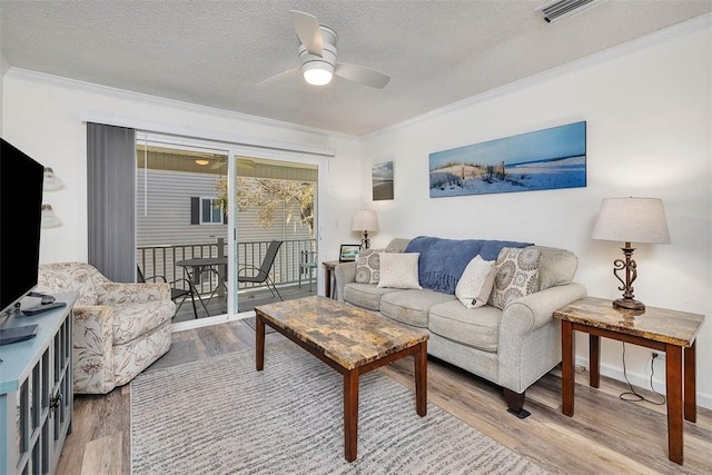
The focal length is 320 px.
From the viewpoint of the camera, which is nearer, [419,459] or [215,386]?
[419,459]

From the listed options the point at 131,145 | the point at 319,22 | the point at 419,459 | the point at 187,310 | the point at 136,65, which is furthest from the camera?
the point at 187,310

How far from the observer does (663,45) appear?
2.15m

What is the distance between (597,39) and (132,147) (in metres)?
3.90

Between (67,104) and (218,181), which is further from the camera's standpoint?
(218,181)

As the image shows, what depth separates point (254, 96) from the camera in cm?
321

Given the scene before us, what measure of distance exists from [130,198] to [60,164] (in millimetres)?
577

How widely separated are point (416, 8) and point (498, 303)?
2031 millimetres

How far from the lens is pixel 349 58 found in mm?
2480

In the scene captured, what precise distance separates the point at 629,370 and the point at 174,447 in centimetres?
297

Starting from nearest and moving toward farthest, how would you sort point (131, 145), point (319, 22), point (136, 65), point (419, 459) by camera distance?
point (419, 459) → point (319, 22) → point (136, 65) → point (131, 145)

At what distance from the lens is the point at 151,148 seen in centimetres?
329

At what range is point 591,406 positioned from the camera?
6.71 ft

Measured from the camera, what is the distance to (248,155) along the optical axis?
12.6 ft

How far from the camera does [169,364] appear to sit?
2623 mm

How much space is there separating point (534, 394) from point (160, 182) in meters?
3.81

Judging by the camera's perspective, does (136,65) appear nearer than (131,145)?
Yes

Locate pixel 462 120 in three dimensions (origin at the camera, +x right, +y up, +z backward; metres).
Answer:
(1.11, 1.23, -3.41)

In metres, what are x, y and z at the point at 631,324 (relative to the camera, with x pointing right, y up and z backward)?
(1.46, -0.46, -1.72)

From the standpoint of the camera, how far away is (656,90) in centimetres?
220

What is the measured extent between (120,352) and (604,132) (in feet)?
12.6

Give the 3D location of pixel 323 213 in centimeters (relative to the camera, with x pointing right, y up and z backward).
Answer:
(-45, 34, -447)

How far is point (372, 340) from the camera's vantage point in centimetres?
183
